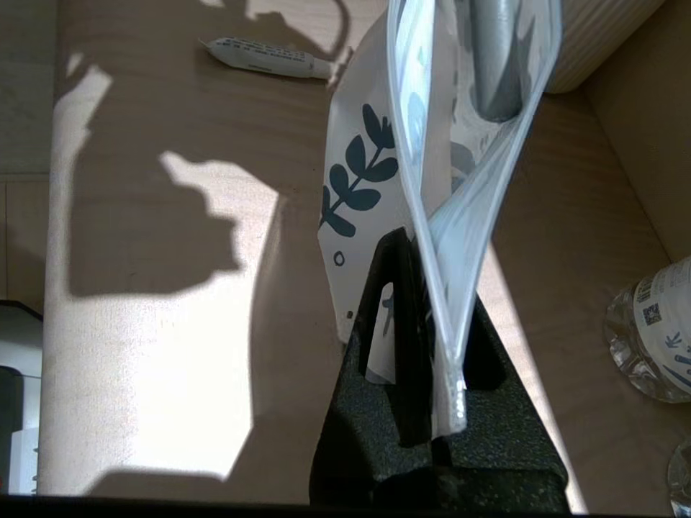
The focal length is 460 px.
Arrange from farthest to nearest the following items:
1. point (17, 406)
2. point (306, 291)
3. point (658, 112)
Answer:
point (17, 406), point (658, 112), point (306, 291)

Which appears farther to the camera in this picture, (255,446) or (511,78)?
(255,446)

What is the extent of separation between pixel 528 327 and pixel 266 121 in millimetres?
171

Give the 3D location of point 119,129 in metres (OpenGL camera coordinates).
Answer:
(-0.100, 0.057, -0.210)

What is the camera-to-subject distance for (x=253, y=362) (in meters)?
0.181

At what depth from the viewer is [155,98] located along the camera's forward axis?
0.222 metres

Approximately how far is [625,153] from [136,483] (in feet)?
1.173

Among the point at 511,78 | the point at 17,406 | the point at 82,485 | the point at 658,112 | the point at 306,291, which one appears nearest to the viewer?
the point at 511,78

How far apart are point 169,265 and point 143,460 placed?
0.236ft

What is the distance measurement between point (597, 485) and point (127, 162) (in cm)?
25.6

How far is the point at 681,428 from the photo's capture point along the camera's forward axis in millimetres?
238

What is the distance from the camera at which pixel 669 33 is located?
0.295 meters

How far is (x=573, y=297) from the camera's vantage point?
0.837 feet

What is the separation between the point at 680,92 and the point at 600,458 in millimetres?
241

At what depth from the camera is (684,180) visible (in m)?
0.289

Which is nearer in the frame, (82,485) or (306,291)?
(82,485)

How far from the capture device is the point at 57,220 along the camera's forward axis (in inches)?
7.68

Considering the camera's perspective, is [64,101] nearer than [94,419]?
No

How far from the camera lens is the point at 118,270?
0.601ft

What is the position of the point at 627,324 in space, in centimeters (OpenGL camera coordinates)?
(14.9, -3.5, -23.4)

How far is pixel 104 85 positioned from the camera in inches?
8.63

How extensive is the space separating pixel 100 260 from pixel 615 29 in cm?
32.1

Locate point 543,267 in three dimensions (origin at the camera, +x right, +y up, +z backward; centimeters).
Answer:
(11.3, -0.5, -25.8)
